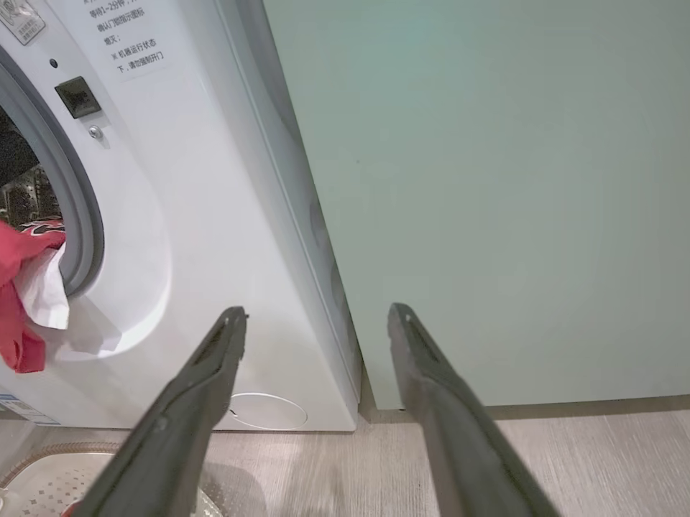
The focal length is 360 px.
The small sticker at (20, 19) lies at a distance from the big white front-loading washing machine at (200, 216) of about 0.155m.
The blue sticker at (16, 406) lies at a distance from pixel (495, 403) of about 0.739m.
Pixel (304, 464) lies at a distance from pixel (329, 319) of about 0.266m.
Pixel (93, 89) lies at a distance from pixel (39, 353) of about 0.338m.
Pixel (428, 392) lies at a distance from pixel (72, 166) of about 0.300m.
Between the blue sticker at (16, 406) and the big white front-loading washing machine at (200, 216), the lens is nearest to the big white front-loading washing machine.
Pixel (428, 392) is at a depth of 0.071m.
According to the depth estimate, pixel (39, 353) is 0.370m from the camera.
